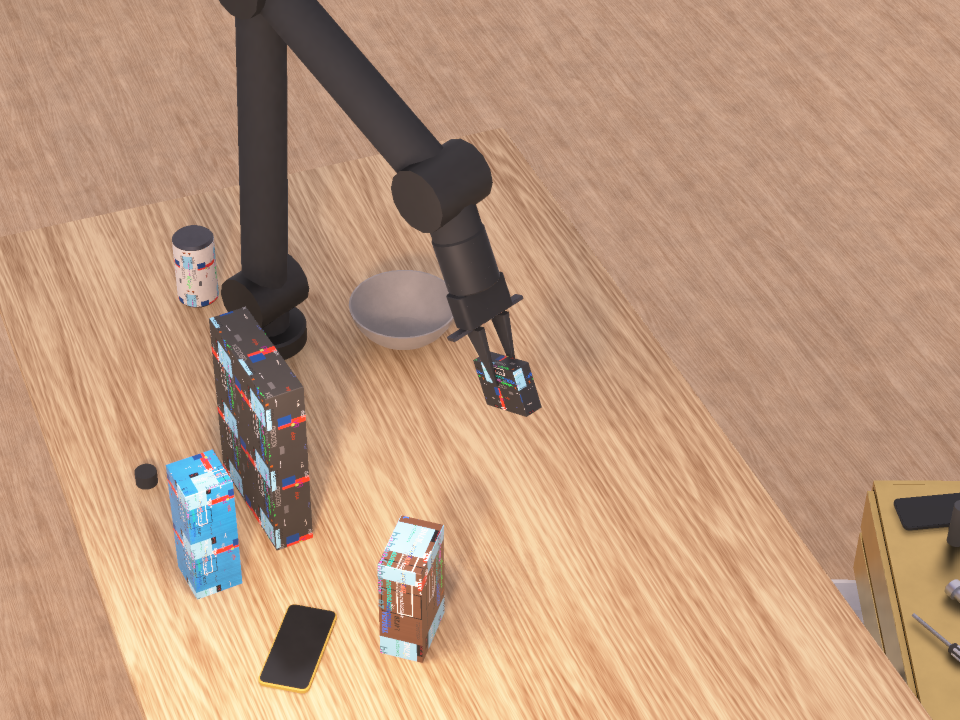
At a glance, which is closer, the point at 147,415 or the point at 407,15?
the point at 147,415

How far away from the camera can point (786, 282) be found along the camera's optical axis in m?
4.87

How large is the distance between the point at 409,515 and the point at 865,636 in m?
0.66

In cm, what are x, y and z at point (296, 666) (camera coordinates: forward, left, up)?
(270.1, 24.2, -40.5)

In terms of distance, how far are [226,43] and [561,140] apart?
3.359ft

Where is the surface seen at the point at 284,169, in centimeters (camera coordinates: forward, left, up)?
(298.2, 28.5, 27.8)

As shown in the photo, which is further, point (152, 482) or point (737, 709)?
point (152, 482)

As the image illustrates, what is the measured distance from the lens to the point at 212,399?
3116mm

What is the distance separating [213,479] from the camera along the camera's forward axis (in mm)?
2700

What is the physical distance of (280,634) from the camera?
2.74 meters

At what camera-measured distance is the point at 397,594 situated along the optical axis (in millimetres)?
2645

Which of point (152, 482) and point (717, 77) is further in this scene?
point (717, 77)

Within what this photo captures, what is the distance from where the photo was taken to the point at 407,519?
8.802 feet

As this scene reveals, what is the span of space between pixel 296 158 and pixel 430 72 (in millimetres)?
532

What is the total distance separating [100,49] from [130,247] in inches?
93.34

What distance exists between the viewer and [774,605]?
2803 millimetres

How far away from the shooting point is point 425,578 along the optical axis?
2.63 meters

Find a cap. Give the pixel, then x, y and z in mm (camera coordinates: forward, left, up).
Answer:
(146, 476), at (2954, 482, -168)
